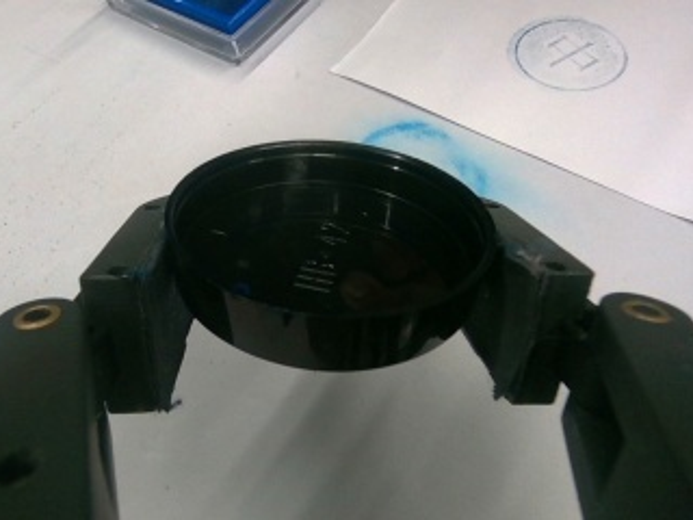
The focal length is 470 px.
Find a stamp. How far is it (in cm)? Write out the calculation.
Location: (566, 53)
Edge pixels: (510, 54), (624, 54)
Span in the image = 624 - 510 = 114 px
Physical span ~ 4.1 cm
Distance from the camera = focal length * physical span / span in the image = 470 * 4.1 / 114 = 16.9 cm
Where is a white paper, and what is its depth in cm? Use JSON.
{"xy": [650, 133], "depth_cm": 15.8}
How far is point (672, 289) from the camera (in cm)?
13.3
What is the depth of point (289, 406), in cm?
13.1
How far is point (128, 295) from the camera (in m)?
0.062
